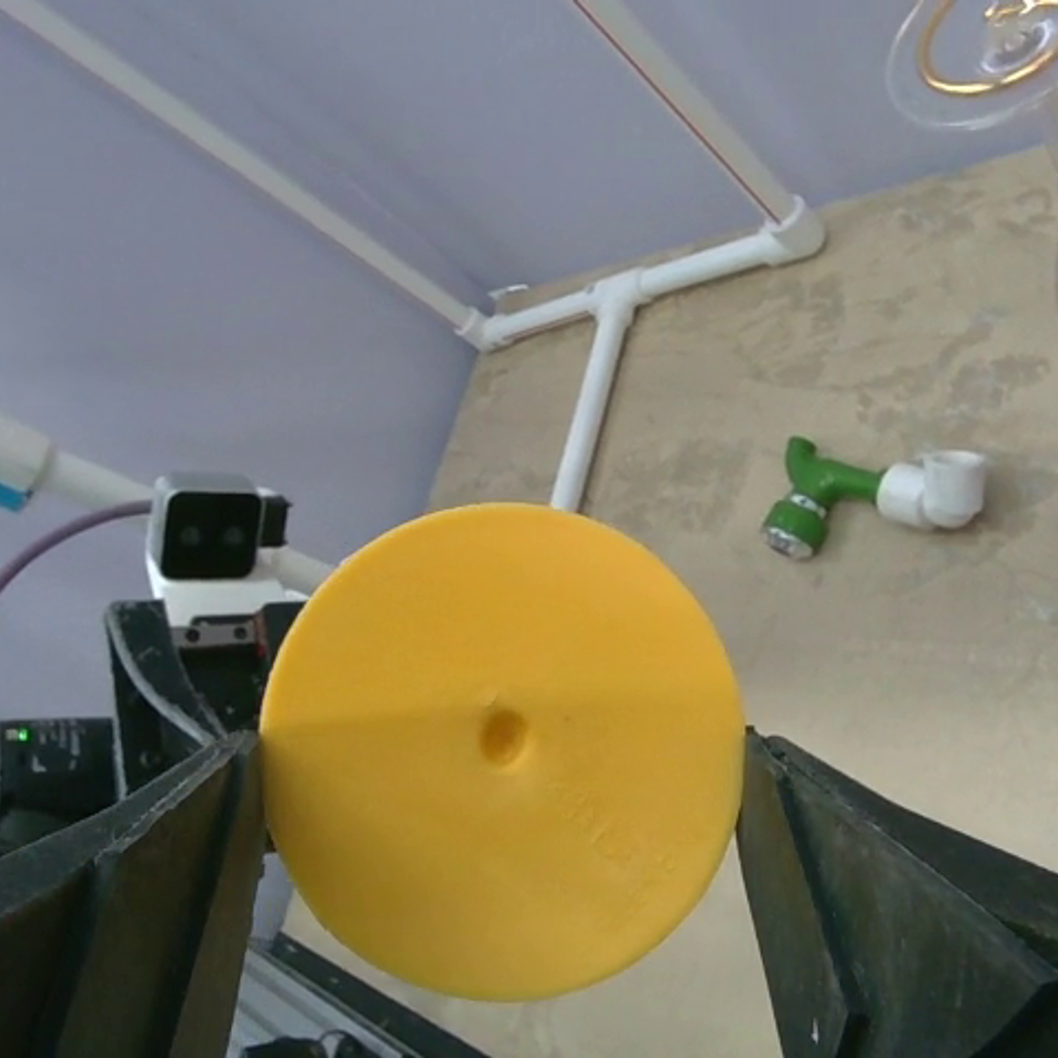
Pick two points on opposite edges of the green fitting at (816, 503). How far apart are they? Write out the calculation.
Physical size ≈ 7.1 cm
Opposite edges: (793, 556), (835, 462)
Size in pixels = sqrt((835 - 793)^2 + (556 - 462)^2) = 103 px
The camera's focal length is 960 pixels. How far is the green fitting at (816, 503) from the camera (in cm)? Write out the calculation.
Distance = focal length * physical size / size in pixels = 960 * 7.1 / 103 = 66.2 cm
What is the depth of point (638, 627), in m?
0.143
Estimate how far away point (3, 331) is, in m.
0.766
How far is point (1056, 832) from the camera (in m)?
0.488
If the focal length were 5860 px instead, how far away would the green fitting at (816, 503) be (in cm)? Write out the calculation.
Distance = focal length * physical size / size in pixels = 5860 * 7.1 / 103 = 403.9 cm
